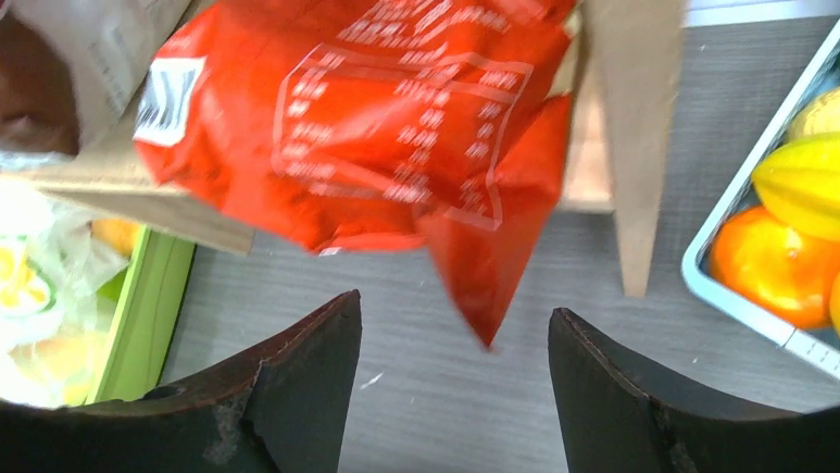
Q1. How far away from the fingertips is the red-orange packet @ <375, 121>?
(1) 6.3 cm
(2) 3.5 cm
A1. 1

